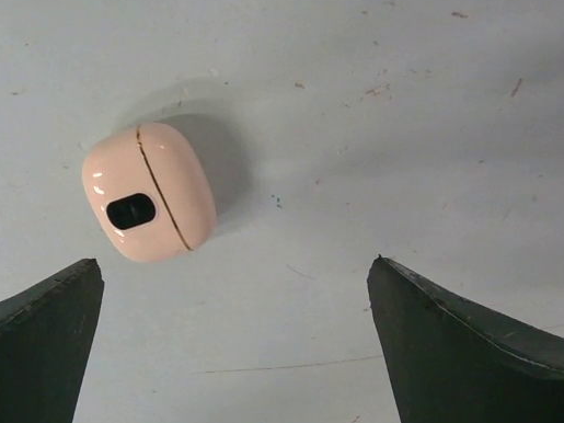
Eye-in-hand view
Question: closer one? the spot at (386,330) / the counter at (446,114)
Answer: The spot at (386,330).

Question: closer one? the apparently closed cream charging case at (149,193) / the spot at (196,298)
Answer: The apparently closed cream charging case at (149,193).

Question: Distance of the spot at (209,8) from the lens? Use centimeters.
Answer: About 16.9 cm.

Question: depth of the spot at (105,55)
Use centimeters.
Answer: About 17.1 cm.

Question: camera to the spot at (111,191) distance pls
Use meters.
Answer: About 0.168 m.

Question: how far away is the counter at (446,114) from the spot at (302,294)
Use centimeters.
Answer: About 9.8 cm.

